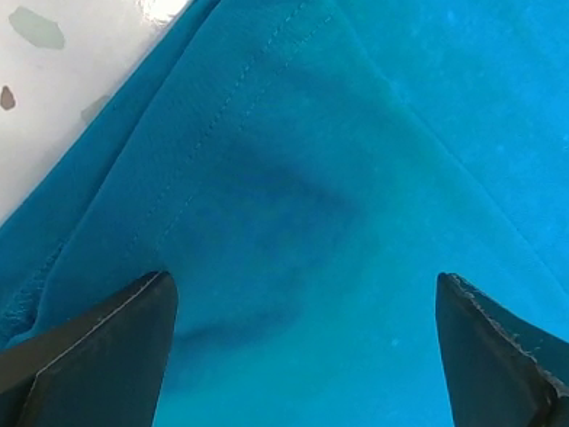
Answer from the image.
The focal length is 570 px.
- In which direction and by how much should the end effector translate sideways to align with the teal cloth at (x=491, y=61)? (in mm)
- right 57 millimeters
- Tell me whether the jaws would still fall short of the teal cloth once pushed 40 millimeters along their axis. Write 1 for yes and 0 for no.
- 1
